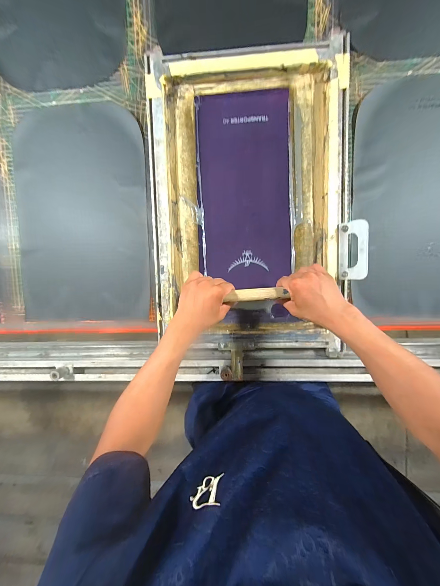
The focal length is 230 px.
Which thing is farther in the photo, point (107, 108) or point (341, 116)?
point (107, 108)

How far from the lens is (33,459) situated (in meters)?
1.433

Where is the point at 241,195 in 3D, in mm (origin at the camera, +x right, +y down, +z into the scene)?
(50, -225, 522)

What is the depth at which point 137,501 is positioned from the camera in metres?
0.226

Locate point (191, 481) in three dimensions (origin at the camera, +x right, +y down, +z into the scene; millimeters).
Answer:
(-31, 210, 253)

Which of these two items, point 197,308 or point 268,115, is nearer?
point 197,308

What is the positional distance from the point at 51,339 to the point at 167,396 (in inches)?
16.47

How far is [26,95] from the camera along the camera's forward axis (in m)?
0.543

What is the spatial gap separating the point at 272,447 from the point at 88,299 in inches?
20.94

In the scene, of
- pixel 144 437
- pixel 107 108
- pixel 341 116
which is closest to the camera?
pixel 144 437

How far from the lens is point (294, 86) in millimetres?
492

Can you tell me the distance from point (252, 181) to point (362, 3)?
446 millimetres

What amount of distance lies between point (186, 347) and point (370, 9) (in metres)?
0.815

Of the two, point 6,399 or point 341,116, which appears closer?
point 341,116

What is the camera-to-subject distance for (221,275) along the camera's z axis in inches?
21.27

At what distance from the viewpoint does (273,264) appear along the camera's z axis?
1.738 ft

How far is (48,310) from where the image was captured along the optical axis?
573 millimetres

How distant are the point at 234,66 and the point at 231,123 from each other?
10.4cm

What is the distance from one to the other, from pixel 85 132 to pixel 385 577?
31.68 inches

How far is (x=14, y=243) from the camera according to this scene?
0.585 meters

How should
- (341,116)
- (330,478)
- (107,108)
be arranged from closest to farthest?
(330,478)
(341,116)
(107,108)

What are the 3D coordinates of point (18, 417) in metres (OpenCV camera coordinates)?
(-1.337, 0.826, 1.511)

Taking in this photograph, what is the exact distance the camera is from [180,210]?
53.5 centimetres
